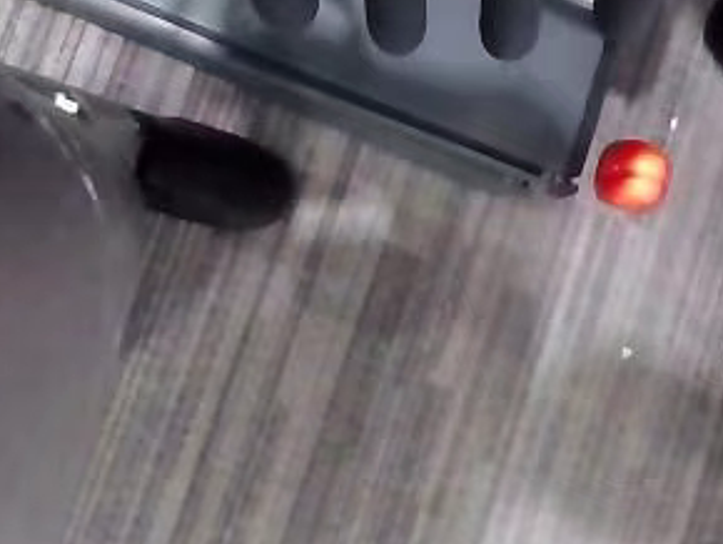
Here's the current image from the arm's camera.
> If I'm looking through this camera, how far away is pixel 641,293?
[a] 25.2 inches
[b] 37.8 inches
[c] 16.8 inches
[a]
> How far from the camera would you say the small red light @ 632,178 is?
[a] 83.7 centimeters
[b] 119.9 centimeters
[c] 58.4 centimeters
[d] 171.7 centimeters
[c]
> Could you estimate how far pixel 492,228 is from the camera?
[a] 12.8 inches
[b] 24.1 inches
[b]
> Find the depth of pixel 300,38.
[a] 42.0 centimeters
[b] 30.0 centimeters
[a]
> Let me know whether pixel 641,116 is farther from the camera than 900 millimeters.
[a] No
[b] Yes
[a]
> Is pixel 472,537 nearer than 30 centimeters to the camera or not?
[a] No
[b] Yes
[a]
